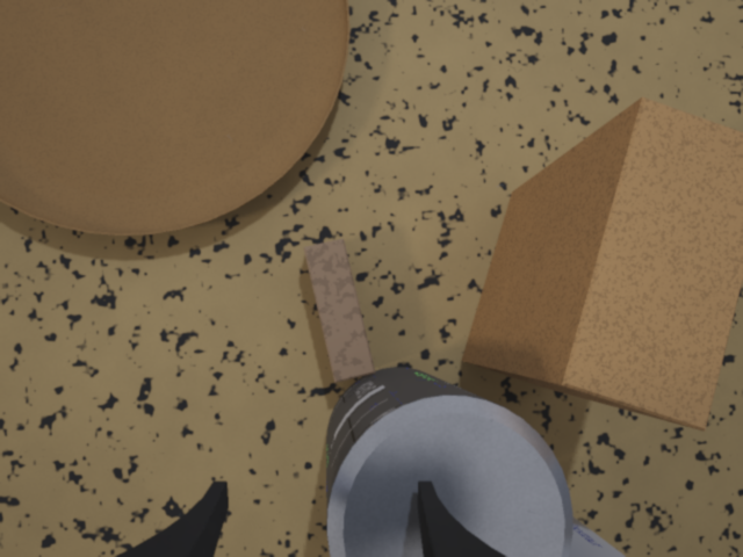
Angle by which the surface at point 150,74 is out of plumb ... 90°
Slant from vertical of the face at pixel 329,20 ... 67°
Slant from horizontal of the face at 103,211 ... 21°
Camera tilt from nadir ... 7°
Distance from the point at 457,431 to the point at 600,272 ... 6.0 cm
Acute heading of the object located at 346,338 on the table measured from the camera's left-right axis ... 77°
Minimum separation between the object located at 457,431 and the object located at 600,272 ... 1.4 cm
